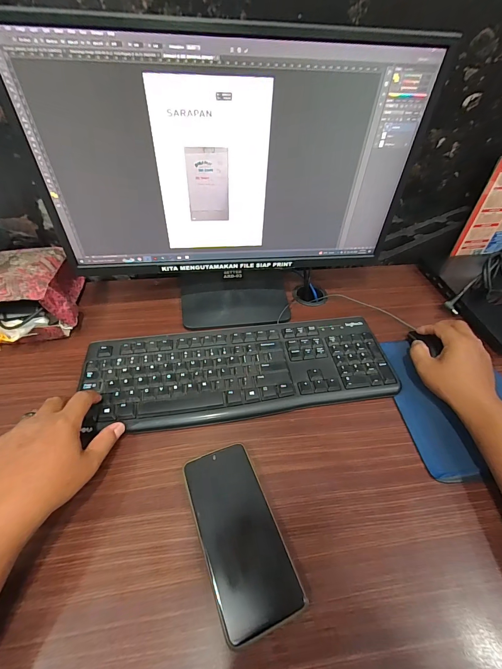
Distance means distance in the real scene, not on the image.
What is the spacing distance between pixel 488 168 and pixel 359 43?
14.71 inches

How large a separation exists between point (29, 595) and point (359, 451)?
366mm

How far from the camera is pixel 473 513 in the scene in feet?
1.10

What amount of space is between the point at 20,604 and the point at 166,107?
0.52 metres

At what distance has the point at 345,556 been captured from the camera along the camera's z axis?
30.9 centimetres

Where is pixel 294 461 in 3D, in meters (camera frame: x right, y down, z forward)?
(0.053, 0.154, 0.372)

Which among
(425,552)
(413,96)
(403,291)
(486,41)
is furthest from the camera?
(403,291)

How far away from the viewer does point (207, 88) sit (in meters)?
0.34

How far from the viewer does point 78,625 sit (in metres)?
0.27

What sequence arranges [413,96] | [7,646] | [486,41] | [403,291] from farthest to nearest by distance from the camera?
1. [403,291]
2. [486,41]
3. [413,96]
4. [7,646]

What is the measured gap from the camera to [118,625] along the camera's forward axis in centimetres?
26.8

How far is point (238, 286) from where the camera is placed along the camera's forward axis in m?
0.58

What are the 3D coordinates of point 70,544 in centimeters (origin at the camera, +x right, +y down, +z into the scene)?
(-18.2, 21.2, 30.9)

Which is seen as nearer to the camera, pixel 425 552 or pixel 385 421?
pixel 425 552

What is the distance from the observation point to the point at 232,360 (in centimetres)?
44.7

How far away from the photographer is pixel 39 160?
36.9 centimetres

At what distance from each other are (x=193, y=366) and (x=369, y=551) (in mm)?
297

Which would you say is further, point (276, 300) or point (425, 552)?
point (276, 300)

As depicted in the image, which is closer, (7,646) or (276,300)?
(7,646)

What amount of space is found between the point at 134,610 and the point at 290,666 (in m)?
0.14

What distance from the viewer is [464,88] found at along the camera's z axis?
46.3 centimetres

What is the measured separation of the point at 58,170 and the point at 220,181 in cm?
20.1

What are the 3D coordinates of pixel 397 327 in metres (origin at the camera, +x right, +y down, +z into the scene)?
(0.251, -0.012, 0.526)
